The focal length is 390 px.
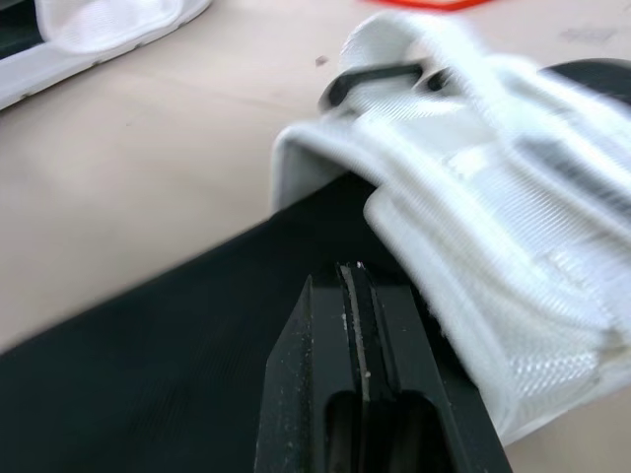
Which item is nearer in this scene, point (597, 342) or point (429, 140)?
point (597, 342)

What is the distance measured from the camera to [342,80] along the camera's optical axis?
10.6 cm

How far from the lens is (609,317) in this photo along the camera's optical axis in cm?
6.6

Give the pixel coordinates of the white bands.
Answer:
[493,198]

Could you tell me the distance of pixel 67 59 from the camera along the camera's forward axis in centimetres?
25.1

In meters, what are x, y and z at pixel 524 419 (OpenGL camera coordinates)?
(0.035, -0.031, -0.065)

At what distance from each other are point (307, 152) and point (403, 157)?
3.8cm

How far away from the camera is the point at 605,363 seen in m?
0.066

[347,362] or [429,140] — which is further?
[429,140]

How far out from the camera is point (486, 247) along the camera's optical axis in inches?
2.77

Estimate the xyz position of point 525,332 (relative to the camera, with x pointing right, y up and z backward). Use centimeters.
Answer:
(3.6, -1.7, -6.7)

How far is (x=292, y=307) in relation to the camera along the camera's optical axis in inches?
3.53

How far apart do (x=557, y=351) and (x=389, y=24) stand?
0.313 ft

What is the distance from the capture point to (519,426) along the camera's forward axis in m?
0.065

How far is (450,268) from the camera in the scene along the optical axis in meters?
0.073

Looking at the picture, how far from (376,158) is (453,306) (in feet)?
0.121

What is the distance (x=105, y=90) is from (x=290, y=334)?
262 millimetres

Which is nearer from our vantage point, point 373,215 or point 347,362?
point 347,362
